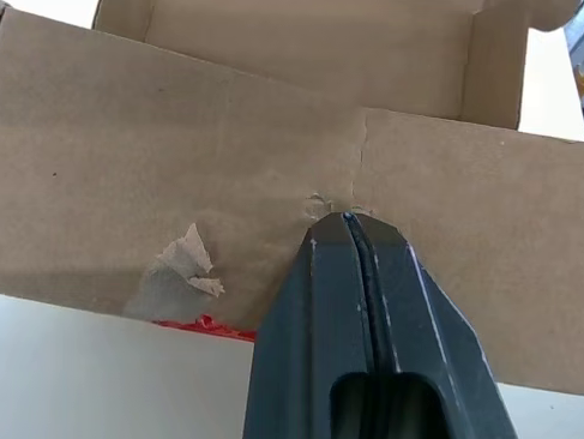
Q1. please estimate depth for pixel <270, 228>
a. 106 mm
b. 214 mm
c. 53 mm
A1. a.

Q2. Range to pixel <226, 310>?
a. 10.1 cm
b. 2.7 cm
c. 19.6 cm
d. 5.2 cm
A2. a.

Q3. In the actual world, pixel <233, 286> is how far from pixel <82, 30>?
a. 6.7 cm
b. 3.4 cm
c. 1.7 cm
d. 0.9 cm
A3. a.

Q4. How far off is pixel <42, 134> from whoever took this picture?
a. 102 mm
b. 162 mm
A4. a.

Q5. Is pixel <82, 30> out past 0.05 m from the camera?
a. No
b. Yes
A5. b.

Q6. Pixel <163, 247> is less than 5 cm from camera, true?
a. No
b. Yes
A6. a.

